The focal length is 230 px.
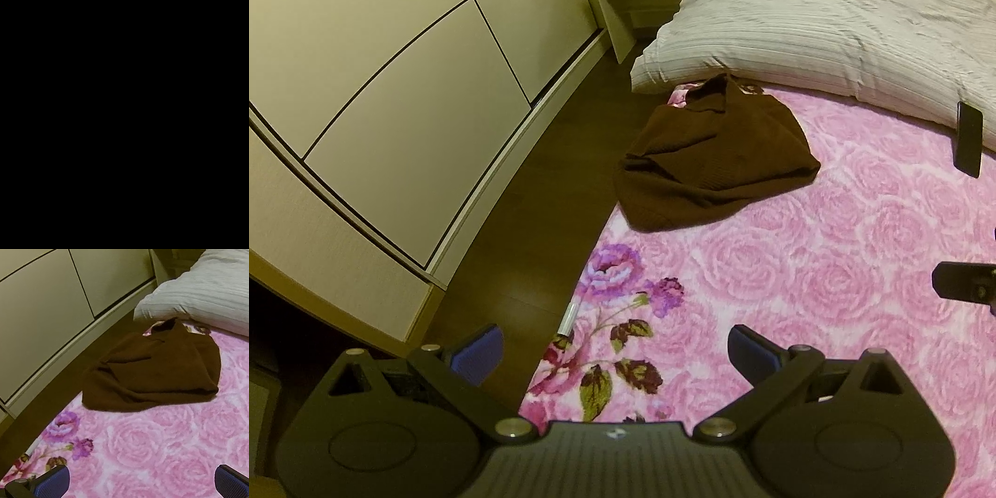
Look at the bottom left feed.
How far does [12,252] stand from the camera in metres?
0.975

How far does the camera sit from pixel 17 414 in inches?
51.96

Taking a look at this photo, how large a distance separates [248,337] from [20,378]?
1197mm

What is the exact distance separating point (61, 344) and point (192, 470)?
1.221 metres

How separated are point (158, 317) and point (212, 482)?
1.820 ft

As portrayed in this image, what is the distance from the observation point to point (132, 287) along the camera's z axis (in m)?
1.727

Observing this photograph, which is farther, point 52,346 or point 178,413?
point 52,346

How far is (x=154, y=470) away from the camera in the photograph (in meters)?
0.414

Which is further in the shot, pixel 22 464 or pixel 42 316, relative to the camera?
pixel 42 316

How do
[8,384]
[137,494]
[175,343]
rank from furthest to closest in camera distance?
[8,384], [175,343], [137,494]

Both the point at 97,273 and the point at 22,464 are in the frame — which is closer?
the point at 22,464

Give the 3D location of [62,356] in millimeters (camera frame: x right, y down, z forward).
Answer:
(-399, -116, 1450)

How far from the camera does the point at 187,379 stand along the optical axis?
0.502m

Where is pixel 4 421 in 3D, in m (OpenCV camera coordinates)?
(-0.737, 0.268, 1.258)

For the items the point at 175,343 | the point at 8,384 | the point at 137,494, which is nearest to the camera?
the point at 137,494

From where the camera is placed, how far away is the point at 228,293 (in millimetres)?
603

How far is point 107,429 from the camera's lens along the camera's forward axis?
504 mm

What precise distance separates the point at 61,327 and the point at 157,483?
120.0cm

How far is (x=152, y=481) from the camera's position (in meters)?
0.401

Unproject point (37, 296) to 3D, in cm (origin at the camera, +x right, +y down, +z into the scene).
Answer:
(-48.7, -44.5, 118.8)

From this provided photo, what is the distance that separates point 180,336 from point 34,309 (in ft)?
3.070

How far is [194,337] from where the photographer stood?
609mm

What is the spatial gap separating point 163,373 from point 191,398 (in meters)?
0.085
